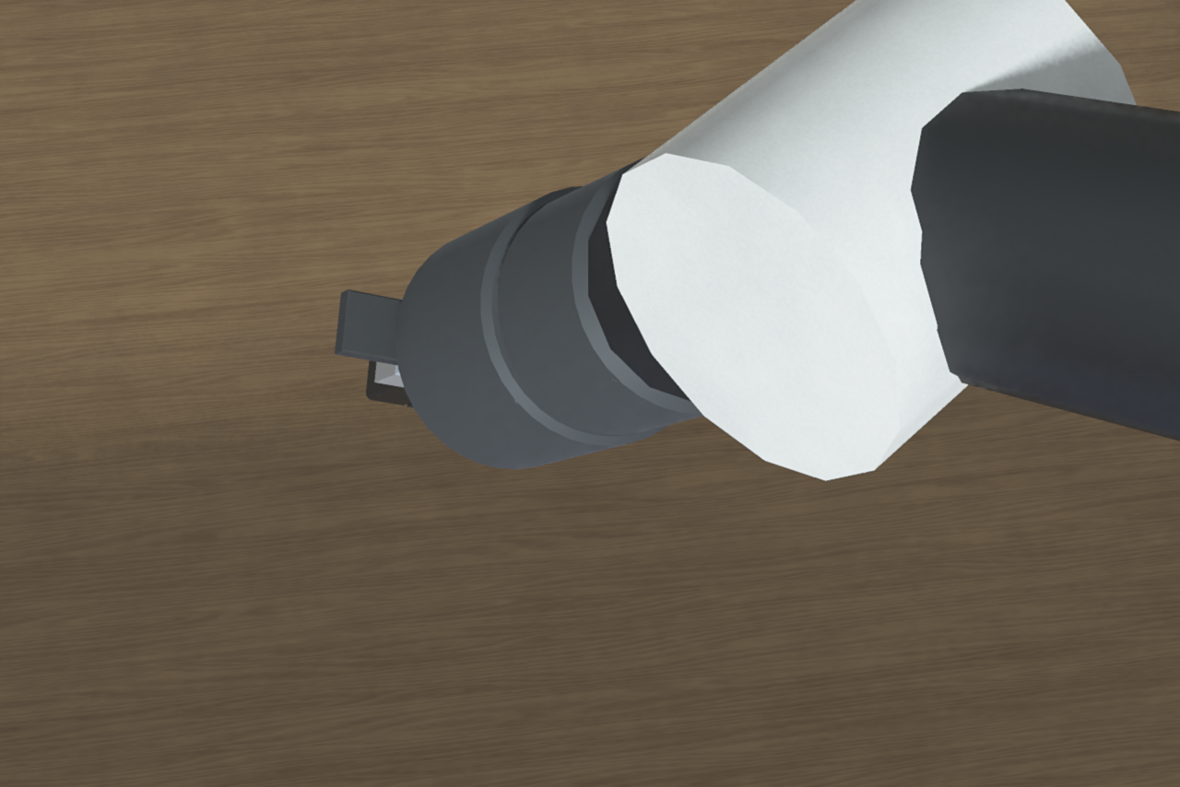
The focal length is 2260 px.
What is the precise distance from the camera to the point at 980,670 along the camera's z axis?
182.0 centimetres

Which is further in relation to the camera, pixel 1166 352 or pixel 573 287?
pixel 573 287

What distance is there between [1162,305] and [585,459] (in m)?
1.599

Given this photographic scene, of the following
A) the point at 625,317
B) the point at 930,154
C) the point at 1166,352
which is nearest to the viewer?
the point at 1166,352

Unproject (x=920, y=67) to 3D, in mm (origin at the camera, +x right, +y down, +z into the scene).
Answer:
(60, -59, 407)

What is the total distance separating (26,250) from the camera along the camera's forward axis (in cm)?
209.7

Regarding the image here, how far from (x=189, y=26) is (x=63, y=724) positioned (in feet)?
2.698

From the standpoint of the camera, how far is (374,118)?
2.216 m

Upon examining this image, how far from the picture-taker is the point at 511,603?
1.854 m

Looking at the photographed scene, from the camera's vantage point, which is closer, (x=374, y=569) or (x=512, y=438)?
(x=512, y=438)

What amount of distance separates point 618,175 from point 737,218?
0.097 m

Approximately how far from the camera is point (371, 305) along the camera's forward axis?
0.565 meters

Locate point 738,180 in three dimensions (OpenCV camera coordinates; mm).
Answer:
(26, -37, 390)

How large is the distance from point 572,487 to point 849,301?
154.7cm

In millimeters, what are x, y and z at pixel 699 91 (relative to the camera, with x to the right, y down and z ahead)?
(109, -301, 2247)

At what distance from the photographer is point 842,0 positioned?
2.338 metres

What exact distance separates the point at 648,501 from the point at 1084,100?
1.534m

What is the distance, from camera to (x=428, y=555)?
1.884 m

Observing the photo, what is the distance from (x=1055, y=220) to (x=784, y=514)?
1553 mm

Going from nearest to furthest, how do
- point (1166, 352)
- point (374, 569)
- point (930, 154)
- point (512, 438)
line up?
point (1166, 352), point (930, 154), point (512, 438), point (374, 569)

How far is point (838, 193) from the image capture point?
387mm

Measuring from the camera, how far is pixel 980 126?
1.286ft

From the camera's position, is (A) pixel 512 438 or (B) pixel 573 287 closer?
(B) pixel 573 287
